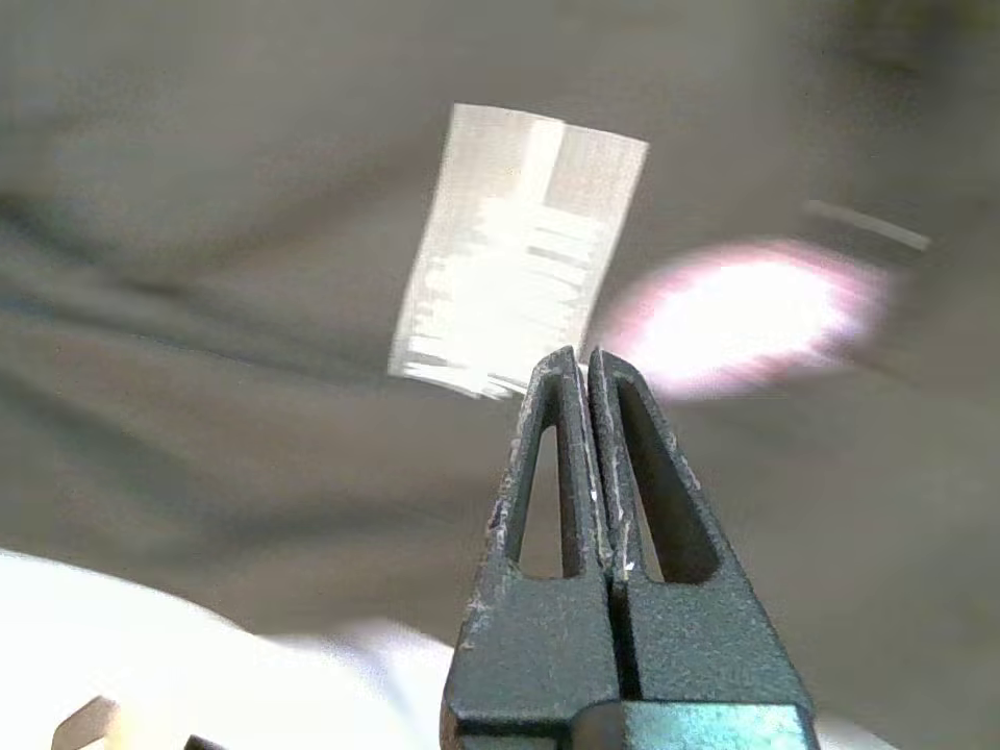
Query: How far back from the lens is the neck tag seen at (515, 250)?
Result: 20.6 cm
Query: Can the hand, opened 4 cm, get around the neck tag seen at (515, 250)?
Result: no
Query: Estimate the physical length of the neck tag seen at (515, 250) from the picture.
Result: 8.6 cm
